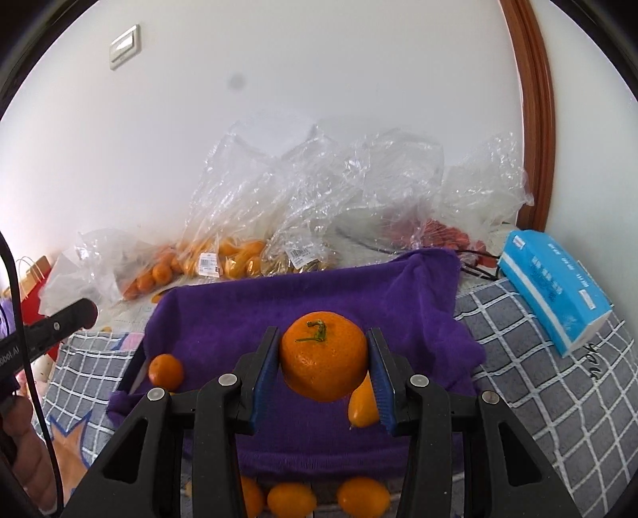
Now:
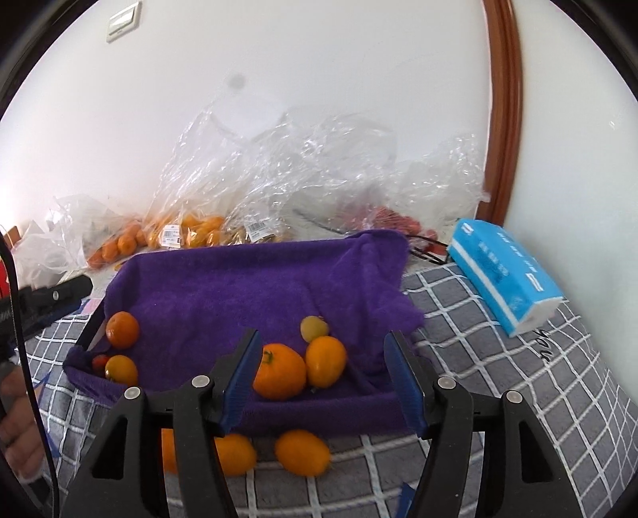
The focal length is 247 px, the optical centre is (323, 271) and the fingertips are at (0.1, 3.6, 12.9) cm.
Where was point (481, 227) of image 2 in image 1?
[532, 240]
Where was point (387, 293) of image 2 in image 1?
[446, 324]
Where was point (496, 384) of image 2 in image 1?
[549, 411]
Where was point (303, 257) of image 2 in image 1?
[351, 284]
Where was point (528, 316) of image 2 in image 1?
[582, 336]
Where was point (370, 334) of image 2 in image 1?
[429, 366]
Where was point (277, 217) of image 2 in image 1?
[321, 242]
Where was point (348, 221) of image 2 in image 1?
[395, 240]
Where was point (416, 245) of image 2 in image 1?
[466, 260]
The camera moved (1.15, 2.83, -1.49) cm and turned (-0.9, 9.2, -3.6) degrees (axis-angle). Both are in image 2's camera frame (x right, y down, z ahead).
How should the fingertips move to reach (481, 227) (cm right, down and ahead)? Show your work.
Same point in image 1: (532, 240)
Lens distortion: too large to triangulate
Depth ≈ 25.9 cm
Right of the camera ≈ 19.7 cm
Down from the camera ≈ -5.5 cm
Offset = (right, down, depth) - fingertips = (19.7, -5.5, 25.9) - (0.1, 3.6, 12.9) = (19.6, -9.1, 13.0) cm
If I closed now, would that point be between the fingertips? no
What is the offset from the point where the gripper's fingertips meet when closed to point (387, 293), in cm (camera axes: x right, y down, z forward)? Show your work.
Same point in image 1: (446, 324)
Lens distortion: too large to triangulate
Depth ≈ 21.8 cm
Right of the camera ≈ 5.8 cm
Down from the camera ≈ 2.0 cm
Offset = (right, down, depth) - fingertips = (5.8, 2.0, 21.8) - (0.1, 3.6, 12.9) = (5.7, -1.6, 8.9) cm
If I closed now, would that point be between the fingertips? no
